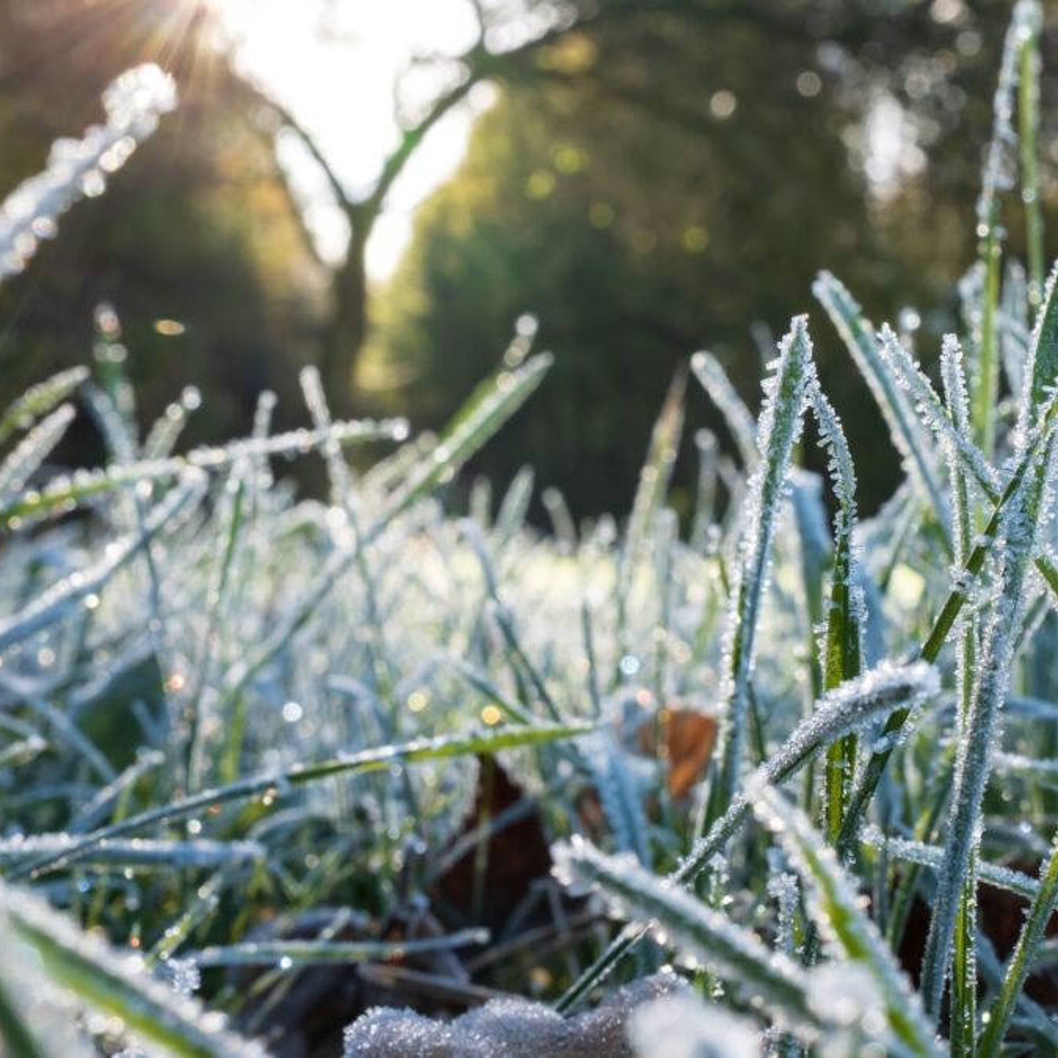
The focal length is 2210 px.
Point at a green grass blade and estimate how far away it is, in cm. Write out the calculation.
Location: (312, 776)
Edges: (18, 872), (580, 724)
Size in the image = √((580 - 18)² + (872 - 724)²) = 581 px
Real size ≈ 7.8 cm
Depth = focal length × real size / size in the image = 2210 × 7.8 / 581 = 29.7 cm
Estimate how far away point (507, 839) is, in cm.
43.1
